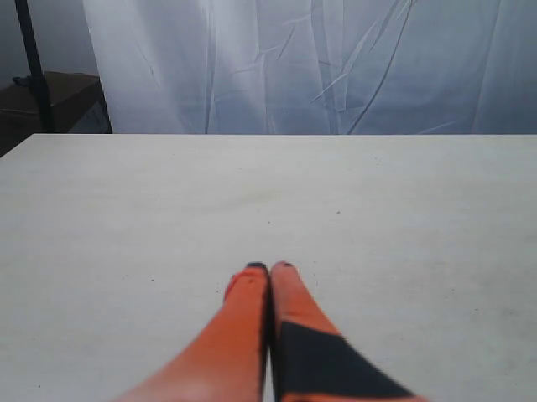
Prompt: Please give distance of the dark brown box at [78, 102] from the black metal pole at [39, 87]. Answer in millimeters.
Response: roughly 95 millimeters

